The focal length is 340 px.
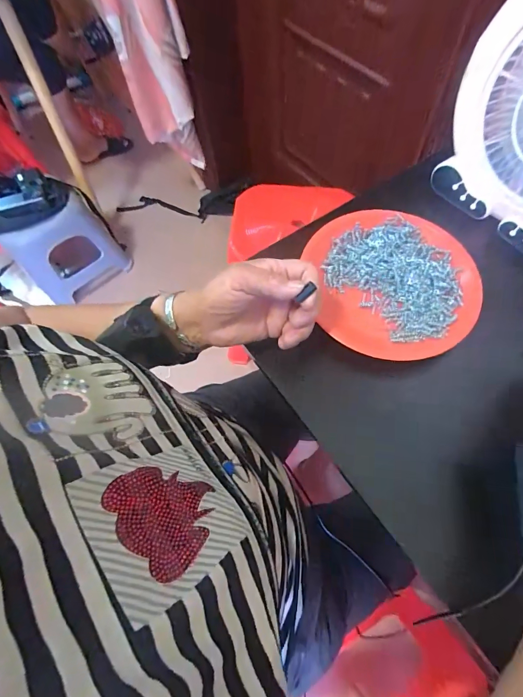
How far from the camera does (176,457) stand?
0.234 meters

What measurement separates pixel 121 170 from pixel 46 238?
67.9 cm

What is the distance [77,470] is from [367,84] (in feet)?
3.466

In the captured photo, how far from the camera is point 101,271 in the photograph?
4.346 feet

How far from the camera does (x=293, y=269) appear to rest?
0.298m

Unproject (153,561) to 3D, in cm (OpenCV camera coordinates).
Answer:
(-5.2, 10.7, 17.9)

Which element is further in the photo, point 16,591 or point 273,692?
point 273,692

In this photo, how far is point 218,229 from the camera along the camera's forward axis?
4.805 ft

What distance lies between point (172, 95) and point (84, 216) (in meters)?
0.470

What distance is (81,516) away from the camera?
0.586ft

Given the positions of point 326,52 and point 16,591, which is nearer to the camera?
point 16,591

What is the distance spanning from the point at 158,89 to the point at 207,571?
1.283m

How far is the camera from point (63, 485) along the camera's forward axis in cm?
18.1

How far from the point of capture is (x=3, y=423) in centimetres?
19.0

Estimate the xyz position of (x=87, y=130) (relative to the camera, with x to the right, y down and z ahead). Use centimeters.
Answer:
(-71.9, -92.1, 151.4)

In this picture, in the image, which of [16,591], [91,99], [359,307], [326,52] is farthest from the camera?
[91,99]

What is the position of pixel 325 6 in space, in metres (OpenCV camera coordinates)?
(0.156, -0.807, 0.790)

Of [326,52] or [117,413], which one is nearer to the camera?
[117,413]

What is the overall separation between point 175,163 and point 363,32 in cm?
113.1

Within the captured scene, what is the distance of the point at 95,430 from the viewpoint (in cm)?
21.8

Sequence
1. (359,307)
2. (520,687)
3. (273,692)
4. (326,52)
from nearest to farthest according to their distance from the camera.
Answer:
(273,692), (520,687), (359,307), (326,52)

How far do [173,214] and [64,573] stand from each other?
4.945 feet

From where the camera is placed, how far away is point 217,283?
0.950ft
